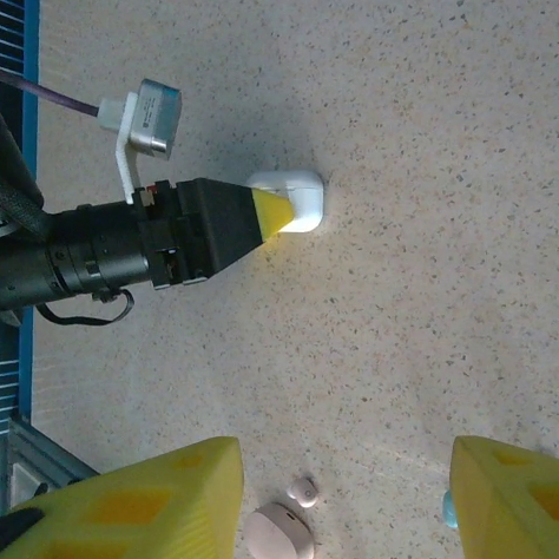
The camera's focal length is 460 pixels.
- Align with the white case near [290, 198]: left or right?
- left
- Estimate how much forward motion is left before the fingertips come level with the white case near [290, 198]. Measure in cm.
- about 25.5 cm
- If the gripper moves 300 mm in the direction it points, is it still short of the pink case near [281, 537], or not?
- no
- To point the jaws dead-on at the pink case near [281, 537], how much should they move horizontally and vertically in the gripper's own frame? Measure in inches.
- left 1.8 in, down 9.9 in
